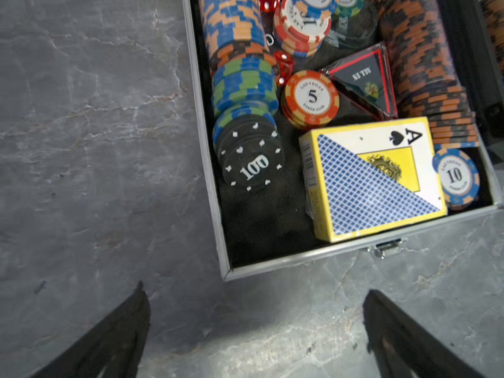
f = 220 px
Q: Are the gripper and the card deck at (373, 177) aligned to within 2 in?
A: no
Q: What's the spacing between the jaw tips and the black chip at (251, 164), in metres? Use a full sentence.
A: From the end effector fingertips to the black chip at (251, 164) it is 0.067 m.
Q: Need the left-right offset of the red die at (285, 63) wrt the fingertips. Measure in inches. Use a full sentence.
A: The left/right gap between the gripper fingers and the red die at (285, 63) measures 0.9 in to the right.
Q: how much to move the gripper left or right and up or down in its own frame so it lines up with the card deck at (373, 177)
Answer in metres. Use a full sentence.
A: It's 0.077 m to the right and 0.027 m up in the gripper's frame.
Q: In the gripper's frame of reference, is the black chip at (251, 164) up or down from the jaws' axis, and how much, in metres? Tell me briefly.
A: It's 0.038 m up in the gripper's frame.
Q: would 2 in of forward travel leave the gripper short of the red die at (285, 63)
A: yes
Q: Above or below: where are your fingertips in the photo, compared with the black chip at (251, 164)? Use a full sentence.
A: In the photo, the fingertips are below the black chip at (251, 164).
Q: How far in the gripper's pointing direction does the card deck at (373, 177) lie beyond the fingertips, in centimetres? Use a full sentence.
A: The forward distance from the fingertips along the gripper's axis to the card deck at (373, 177) is 6.2 cm.
